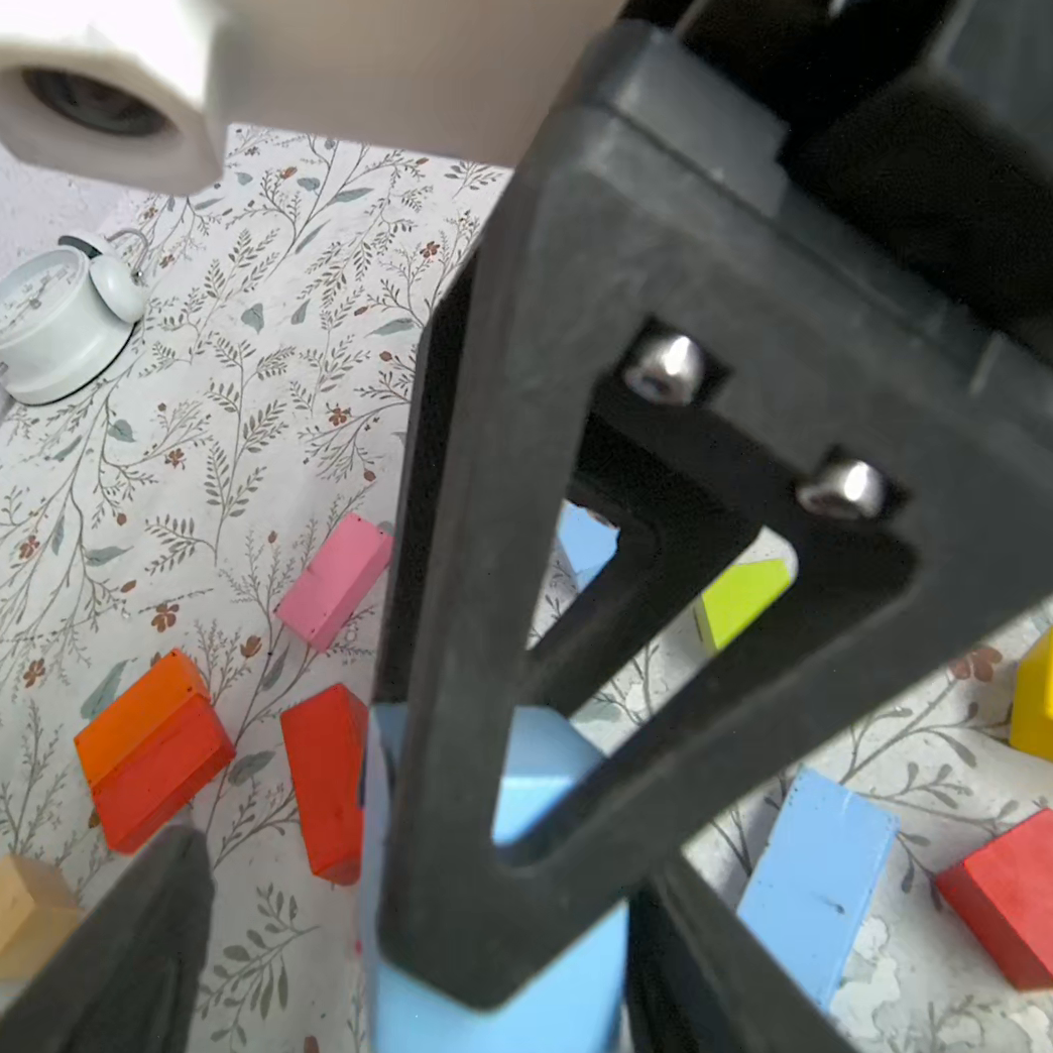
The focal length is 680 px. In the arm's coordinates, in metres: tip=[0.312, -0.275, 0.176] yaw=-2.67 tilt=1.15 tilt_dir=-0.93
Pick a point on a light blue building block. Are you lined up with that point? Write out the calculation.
Light blue building block: at (556, 1024)
Spot straight below the gripper: (597, 951)
Error right in the picture ~ 0.017 m, ignoring height (the point only appears left of the landing spot because of the viewpoint)
Error up in the picture ~ -0.018 m
Picture right, in the arm's axes = (cos(yaw), sin(yaw)) = (cos(-2.67), sin(-2.67)) = (-0.891, -0.454)
Picture up, in the arm's axes = (-sin(yaw), cos(yaw)) = (0.454, -0.891)
Move = error right * picture right + error up * picture up = 0.017 * (-0.891, -0.454) + (-0.018) * (0.454, -0.891) = (-0.023, 0.008) m
Target = tip + move = (0.312, -0.275) + (-0.023, 0.008) = (0.289, -0.267) m
Length of the move = sqrt((-0.023)**2 + 0.008**2) = 0.024 m
Lined up (within 0.02 m)? 0.024 >= 0.02, so no
